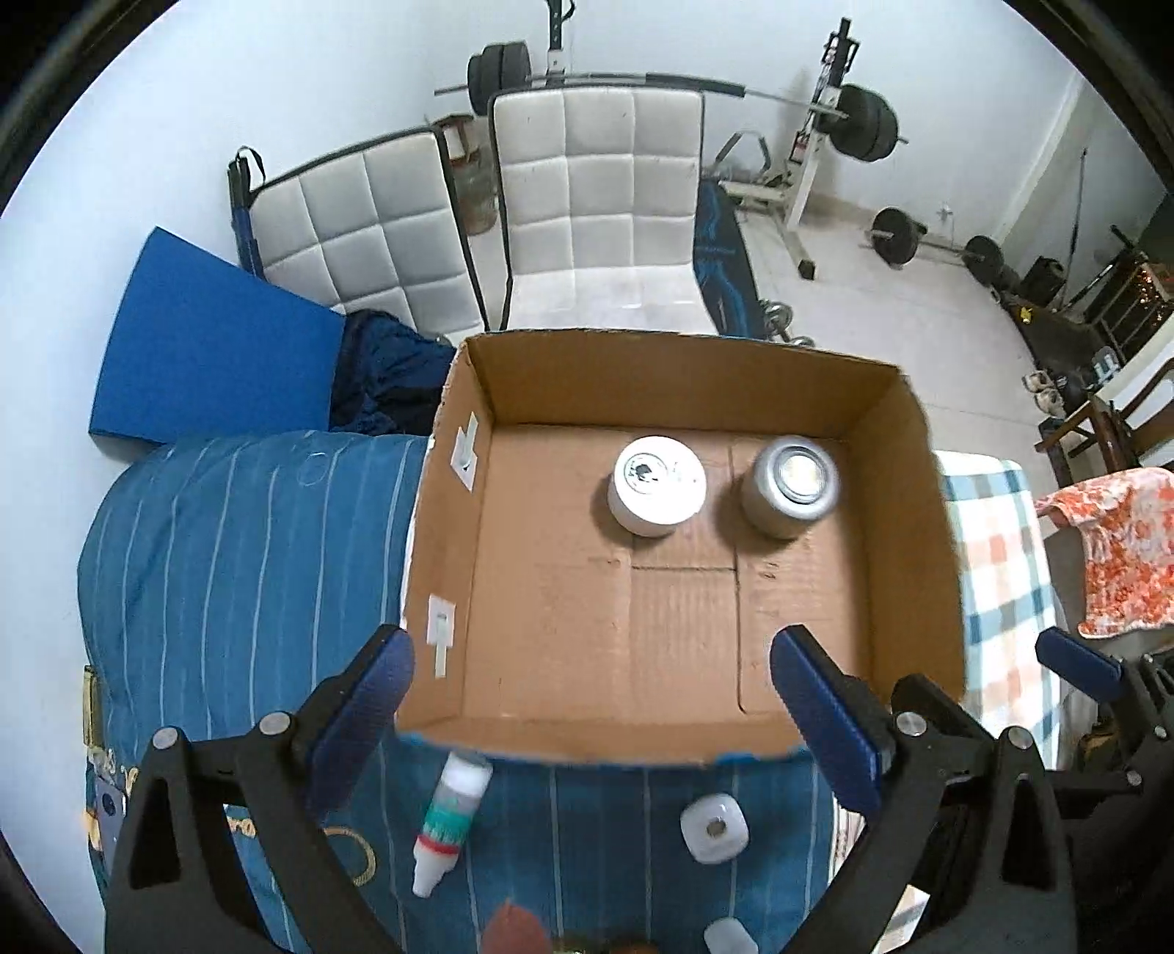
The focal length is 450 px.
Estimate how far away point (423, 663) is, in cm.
22.3
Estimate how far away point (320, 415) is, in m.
0.62
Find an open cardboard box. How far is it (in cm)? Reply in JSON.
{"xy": [909, 514], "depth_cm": 26.4}
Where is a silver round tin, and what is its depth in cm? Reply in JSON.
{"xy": [790, 486], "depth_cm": 28.5}
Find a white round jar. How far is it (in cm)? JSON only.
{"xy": [656, 485], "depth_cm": 30.3}
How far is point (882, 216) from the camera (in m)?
1.42
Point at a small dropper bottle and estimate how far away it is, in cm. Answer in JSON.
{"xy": [447, 823], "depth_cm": 23.1}
